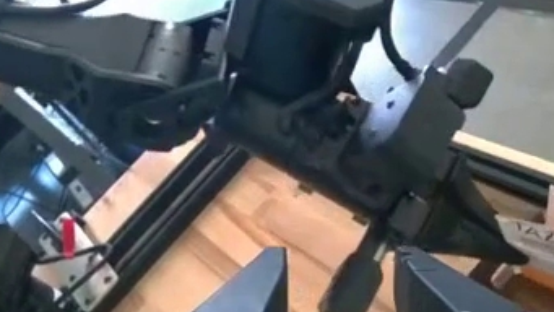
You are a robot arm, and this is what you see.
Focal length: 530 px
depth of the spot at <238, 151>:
612 mm
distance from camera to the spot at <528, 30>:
1712 mm
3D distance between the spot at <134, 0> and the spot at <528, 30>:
2750 mm
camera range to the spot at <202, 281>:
537 mm
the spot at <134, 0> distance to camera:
3705 mm
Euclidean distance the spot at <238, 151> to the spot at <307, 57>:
342 mm
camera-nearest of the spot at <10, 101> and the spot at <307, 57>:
The spot at <307, 57>
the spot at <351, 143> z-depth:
296 mm
